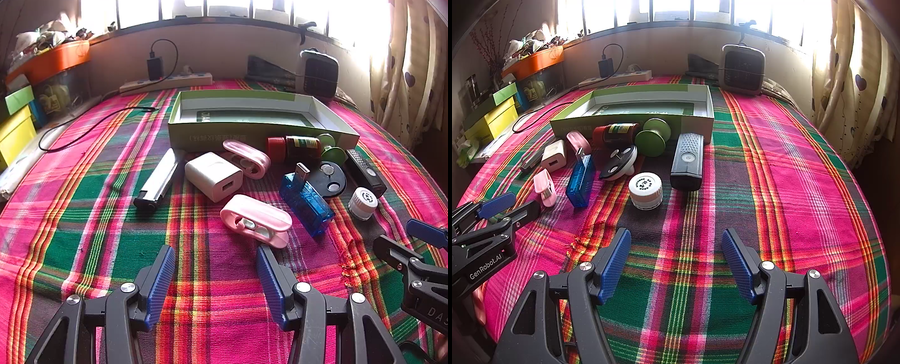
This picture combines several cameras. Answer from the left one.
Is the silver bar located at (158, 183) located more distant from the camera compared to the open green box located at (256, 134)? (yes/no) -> no
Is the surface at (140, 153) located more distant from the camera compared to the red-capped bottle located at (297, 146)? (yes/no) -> yes
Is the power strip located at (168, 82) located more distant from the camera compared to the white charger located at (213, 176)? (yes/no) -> yes
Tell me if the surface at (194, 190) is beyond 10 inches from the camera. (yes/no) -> no
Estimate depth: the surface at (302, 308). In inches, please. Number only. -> 2.4
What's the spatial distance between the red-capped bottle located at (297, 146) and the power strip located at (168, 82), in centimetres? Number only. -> 41.8
